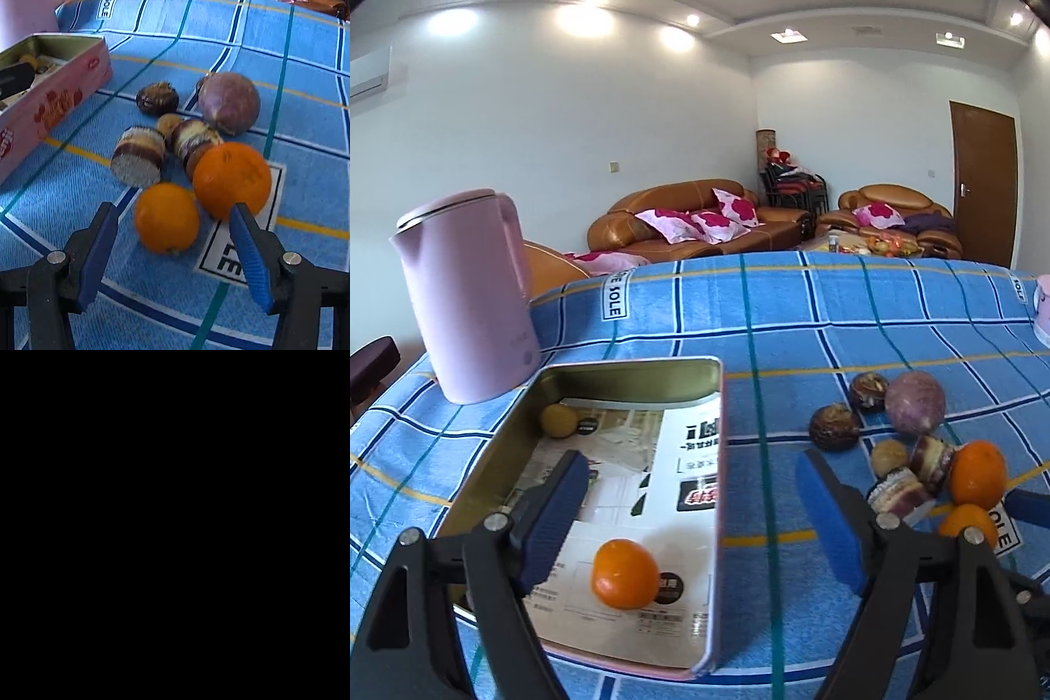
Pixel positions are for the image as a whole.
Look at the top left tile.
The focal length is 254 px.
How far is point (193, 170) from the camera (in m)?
0.152
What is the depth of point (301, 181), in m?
0.165
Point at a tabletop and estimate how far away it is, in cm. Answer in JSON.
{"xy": [313, 56], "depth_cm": 28.9}
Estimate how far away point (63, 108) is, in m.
0.220
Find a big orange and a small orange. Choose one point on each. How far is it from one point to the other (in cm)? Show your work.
Big orange: pixel (231, 177), depth ≈ 13.0 cm
Small orange: pixel (166, 216), depth ≈ 12.2 cm
Offset across the image ≈ 3.8 cm
Depth offset = 13.0 − 12.2 = 0.8 cm
Total distance = √(offset across the image² + depth offset²) = √(3.8² + 0.8²) = 3.9 cm
